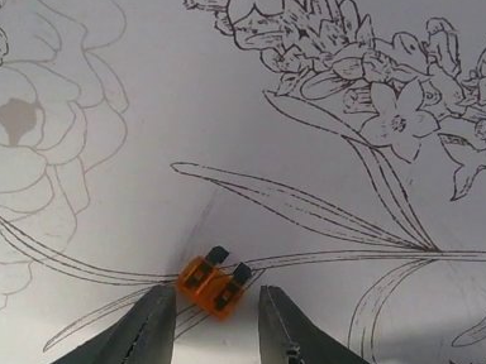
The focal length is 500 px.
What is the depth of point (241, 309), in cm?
15.4
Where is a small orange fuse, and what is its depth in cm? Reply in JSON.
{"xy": [214, 291], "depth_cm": 14.9}
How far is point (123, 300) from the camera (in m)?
0.15
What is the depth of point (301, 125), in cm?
13.9
